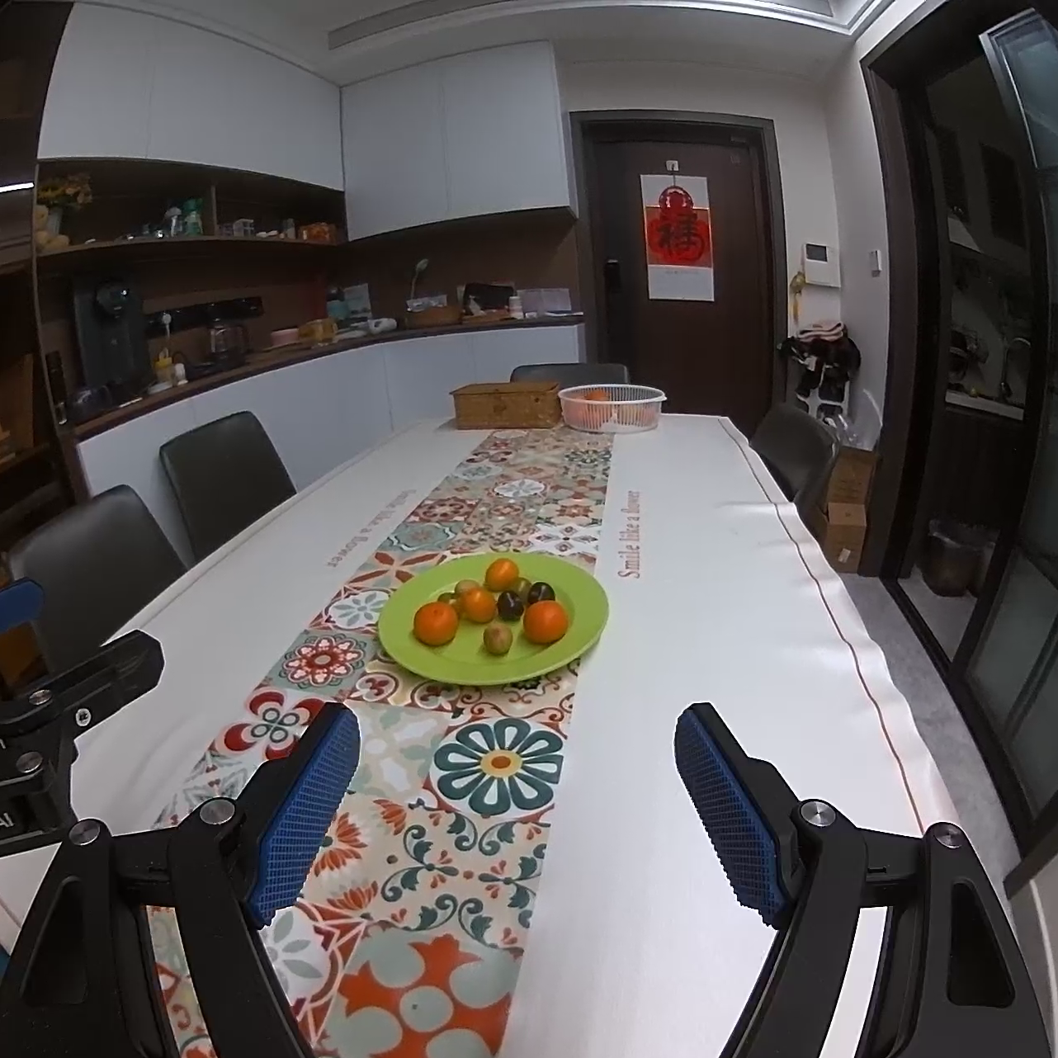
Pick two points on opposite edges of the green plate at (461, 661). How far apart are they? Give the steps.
Actual size ≈ 21.7 cm
Edge pixels: (379, 618), (606, 618)
Apparent size = 606 − 379 = 227 px
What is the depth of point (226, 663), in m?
0.462
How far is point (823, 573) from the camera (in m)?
0.525
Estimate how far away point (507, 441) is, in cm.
111.0
